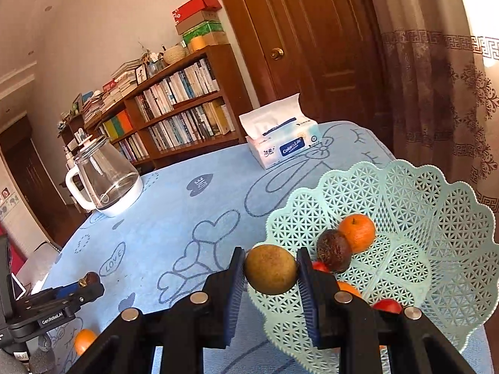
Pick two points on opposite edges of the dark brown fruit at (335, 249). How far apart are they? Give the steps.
Real span ≈ 3.1 cm
Edges: (321, 262), (347, 239)
Span in the image = √((347 - 321)² + (262 - 239)²) = 35 px
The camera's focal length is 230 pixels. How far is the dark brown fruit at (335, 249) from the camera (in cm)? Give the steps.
Distance from the camera = focal length × real span / span in the image = 230 × 3.1 / 35 = 20.4 cm
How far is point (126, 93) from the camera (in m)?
1.27
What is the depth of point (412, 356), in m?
0.05
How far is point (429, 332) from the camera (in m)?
0.05
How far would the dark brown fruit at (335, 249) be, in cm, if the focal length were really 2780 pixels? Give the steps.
Distance from the camera = focal length × real span / span in the image = 2780 × 3.1 / 35 = 246.2 cm
